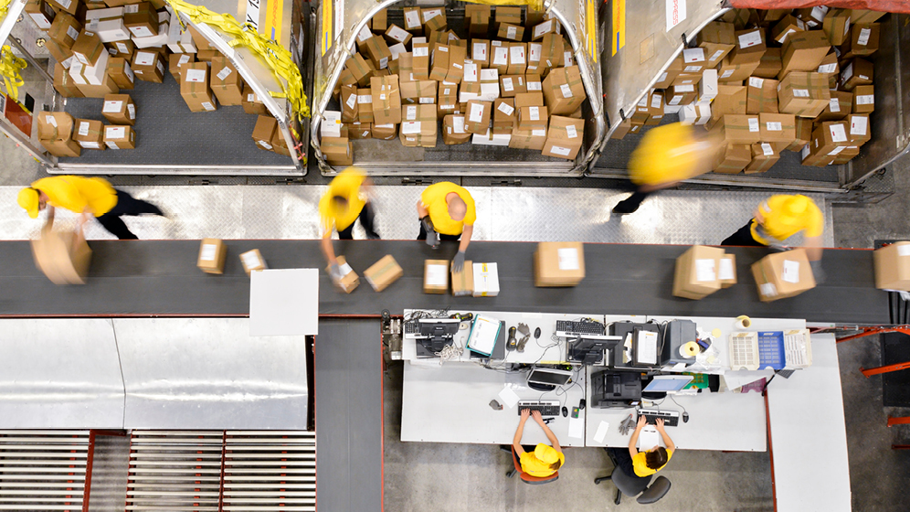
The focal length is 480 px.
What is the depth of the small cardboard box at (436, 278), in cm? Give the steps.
Endpoints: (436, 259), (436, 293)
Real span: about 31.0 cm
Span in the image = 293 - 259 = 34 px
Distance from the camera = focal length * real span / span in the image = 480 * 31.0 / 34 = 437.6 cm
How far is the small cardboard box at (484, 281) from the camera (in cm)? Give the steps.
Endpoints: (485, 262), (485, 296)
Real span: about 30.5 cm
Span in the image = 296 - 262 = 34 px
Distance from the camera = focal length * real span / span in the image = 480 * 30.5 / 34 = 430.6 cm
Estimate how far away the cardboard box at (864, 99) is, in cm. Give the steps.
Endpoints: (863, 85), (863, 113)
Real span: about 32.3 cm
Span in the image = 113 - 85 = 28 px
Distance from the camera = focal length * real span / span in the image = 480 * 32.3 / 28 = 553.7 cm
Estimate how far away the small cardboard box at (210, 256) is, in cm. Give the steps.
Endpoints: (211, 238), (211, 273)
Real span: about 32.3 cm
Span in the image = 273 - 238 = 35 px
Distance from the camera = focal length * real span / span in the image = 480 * 32.3 / 35 = 443.0 cm
